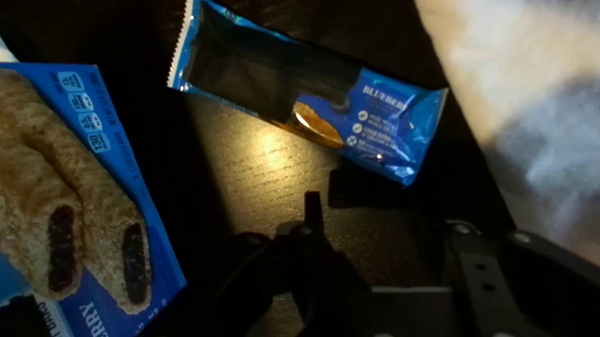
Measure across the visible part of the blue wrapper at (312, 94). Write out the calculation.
Real size ≈ 13.5 cm
Endpoints: (178, 44), (431, 139)
Apparent size = sqrt((431 - 178)^2 + (139 - 44)^2) = 270 px
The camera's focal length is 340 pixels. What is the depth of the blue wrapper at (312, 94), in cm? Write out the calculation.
Depth = focal length * real size / apparent size = 340 * 13.5 / 270 = 17.0 cm
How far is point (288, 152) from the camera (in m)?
0.19
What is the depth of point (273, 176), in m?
0.20
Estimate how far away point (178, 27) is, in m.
0.18
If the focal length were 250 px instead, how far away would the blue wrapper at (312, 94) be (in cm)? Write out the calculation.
Depth = focal length * real size / apparent size = 250 * 13.5 / 270 = 12.5 cm
